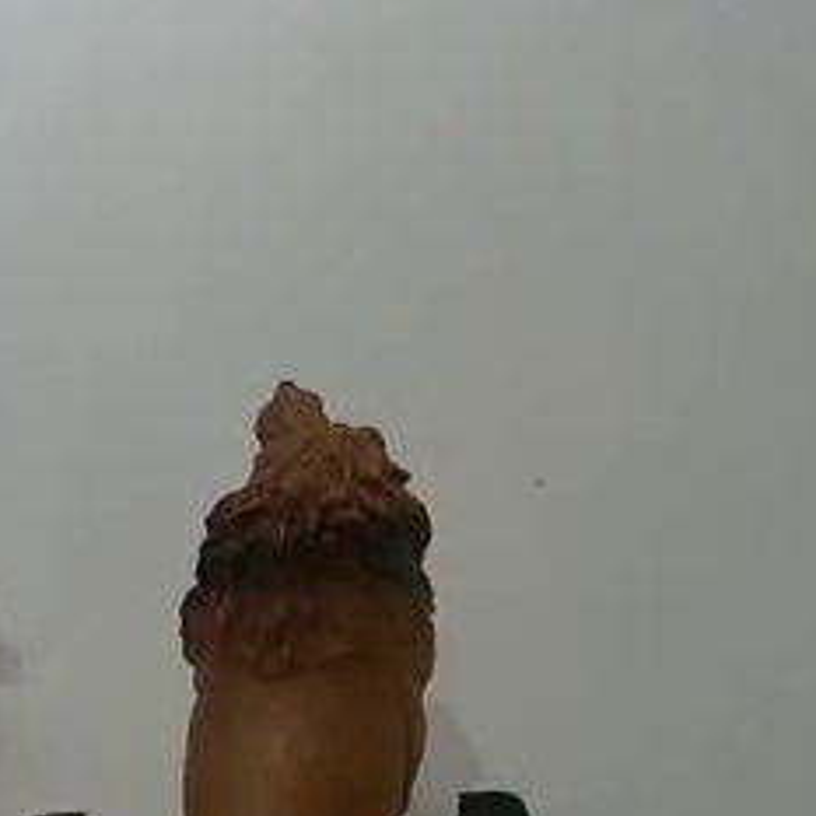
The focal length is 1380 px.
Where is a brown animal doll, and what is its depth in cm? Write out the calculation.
Location: (306, 621)
Endpoints: (188, 756), (415, 775)
Apparent size = sqrt((415 - 188)**2 + (775 - 756)**2) = 228 px
Physical size ~ 2.8 cm
Distance = focal length * physical size / apparent size = 1380 * 2.8 / 228 = 16.9 cm
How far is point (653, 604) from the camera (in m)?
0.243
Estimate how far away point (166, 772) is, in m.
0.227
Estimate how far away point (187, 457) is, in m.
0.277
